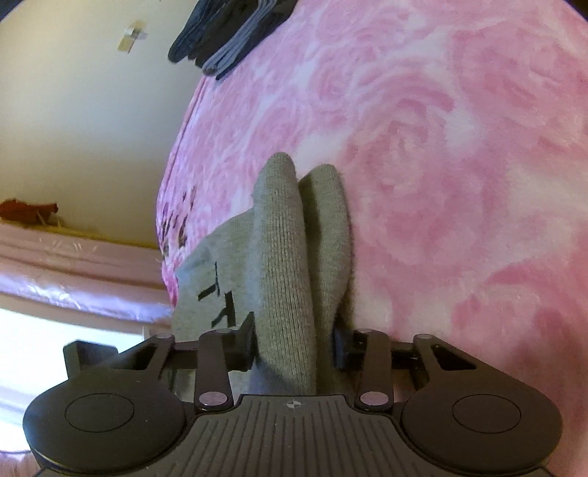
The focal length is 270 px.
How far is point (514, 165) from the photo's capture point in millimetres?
93

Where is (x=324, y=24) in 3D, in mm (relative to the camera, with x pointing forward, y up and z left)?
(253, 285, -48)

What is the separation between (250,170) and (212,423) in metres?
0.305

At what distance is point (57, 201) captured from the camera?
1320 millimetres

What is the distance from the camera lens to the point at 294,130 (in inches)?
10.15

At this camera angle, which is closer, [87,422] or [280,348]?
[87,422]

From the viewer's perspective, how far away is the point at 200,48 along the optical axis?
430 mm

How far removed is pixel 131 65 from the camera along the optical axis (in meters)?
1.121

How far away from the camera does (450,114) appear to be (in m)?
0.124

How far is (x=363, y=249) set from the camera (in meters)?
0.164

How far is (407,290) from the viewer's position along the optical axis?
0.438 feet

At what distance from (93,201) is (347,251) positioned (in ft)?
6.079

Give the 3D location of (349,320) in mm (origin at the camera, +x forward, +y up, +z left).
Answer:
(160, -42, -38)

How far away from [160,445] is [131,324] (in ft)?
4.475

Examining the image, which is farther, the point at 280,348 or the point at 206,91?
the point at 206,91

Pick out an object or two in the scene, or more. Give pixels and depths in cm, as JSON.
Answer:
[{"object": "socks", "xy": [279, 227], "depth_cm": 13.5}, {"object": "blanket", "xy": [459, 165], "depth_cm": 12.0}]

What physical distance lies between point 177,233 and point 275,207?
45.2 cm

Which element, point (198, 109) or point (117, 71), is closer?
point (198, 109)
